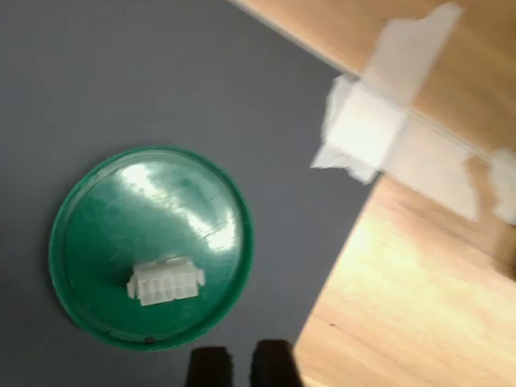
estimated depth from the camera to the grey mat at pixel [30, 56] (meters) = 0.232
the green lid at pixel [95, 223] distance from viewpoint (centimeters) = 23.8
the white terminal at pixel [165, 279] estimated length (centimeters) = 3.2
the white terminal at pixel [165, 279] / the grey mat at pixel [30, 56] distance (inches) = 4.2
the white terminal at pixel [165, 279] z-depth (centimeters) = 22.4
